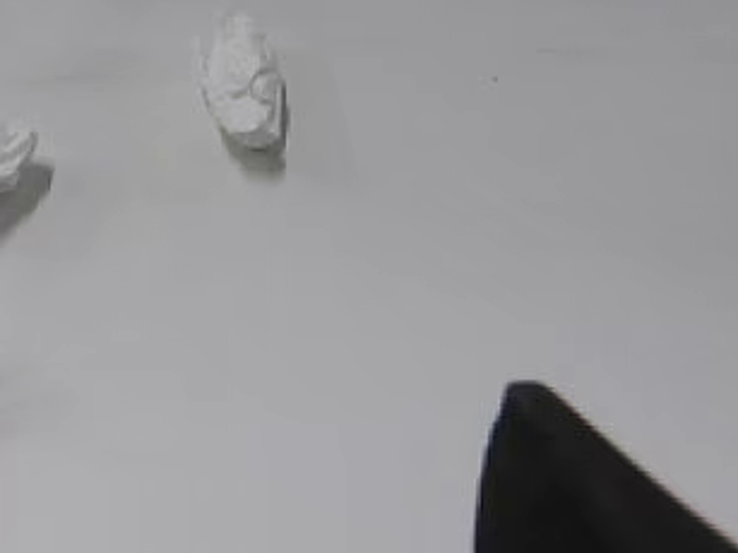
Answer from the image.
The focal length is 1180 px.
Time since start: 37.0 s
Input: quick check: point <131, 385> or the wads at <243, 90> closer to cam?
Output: Point <131, 385>
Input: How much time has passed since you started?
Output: 37.0 s have passed since the start.
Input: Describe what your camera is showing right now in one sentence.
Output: Two crumpled white pieces, one cut off by the left edge, sit on a plain pale grey surface, with a dark pointed shape at the lower right.
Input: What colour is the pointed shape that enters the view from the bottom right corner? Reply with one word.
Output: Black
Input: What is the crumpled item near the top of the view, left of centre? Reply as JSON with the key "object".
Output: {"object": "crumpled white wad, possibly paper"}
